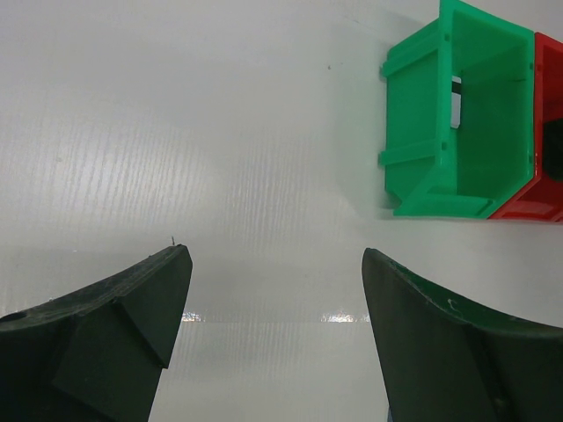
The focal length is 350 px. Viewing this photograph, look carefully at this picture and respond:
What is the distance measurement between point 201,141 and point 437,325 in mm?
235

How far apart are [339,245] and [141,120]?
19.8cm

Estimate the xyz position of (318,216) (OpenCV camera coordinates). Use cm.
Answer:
(2.9, 0.2, 31.1)

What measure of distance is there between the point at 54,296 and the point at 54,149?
0.099 m

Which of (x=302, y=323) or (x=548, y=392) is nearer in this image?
(x=548, y=392)

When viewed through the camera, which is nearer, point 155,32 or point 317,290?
point 155,32

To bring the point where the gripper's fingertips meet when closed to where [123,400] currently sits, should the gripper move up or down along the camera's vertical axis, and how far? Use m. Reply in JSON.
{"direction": "down", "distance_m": 0.033}

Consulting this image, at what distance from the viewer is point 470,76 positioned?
370 millimetres

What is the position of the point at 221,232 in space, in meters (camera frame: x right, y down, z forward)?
(-0.051, 0.014, 0.275)

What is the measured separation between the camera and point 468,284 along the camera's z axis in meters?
0.389

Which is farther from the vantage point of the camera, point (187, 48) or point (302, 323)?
point (302, 323)

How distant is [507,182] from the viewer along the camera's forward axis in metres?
0.330

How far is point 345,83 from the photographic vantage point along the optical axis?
326mm

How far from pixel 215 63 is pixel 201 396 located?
26.4 centimetres

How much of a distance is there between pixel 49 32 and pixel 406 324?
0.929 feet

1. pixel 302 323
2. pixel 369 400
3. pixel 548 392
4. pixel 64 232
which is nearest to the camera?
pixel 548 392

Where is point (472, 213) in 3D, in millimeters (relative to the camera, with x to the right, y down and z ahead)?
(190, -1, 346)

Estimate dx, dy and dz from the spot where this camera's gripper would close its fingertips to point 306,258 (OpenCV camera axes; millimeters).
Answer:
(23, 23, 157)

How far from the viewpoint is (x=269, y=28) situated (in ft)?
0.971

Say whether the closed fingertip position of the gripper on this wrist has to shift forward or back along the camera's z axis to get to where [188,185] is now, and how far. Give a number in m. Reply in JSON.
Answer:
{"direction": "forward", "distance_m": 0.117}

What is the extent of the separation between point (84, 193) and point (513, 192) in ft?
1.220

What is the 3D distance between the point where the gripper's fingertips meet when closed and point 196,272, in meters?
0.137

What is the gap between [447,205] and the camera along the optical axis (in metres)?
0.324

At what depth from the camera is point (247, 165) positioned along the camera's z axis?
0.936 feet

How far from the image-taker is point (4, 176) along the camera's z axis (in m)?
0.220

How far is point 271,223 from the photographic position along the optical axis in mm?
293

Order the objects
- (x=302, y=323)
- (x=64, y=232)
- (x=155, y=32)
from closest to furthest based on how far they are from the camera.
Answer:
(x=64, y=232)
(x=155, y=32)
(x=302, y=323)
